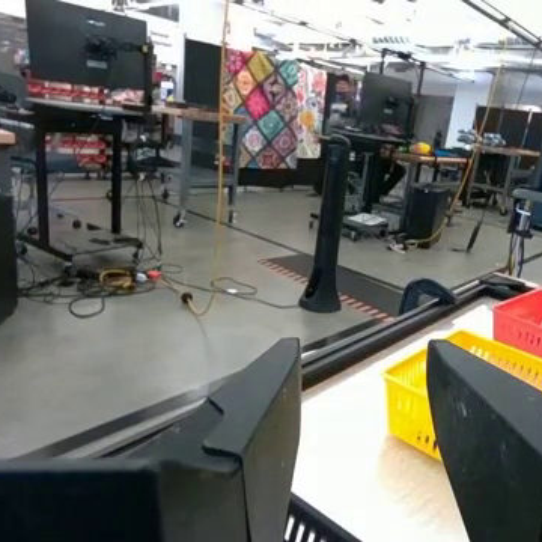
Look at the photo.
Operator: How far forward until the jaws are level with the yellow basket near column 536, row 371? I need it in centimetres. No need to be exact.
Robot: 29 cm
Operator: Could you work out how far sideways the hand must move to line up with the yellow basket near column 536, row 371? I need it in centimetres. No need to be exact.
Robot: right: 18 cm
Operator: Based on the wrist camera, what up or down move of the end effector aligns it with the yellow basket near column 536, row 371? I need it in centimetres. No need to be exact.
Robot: down: 18 cm
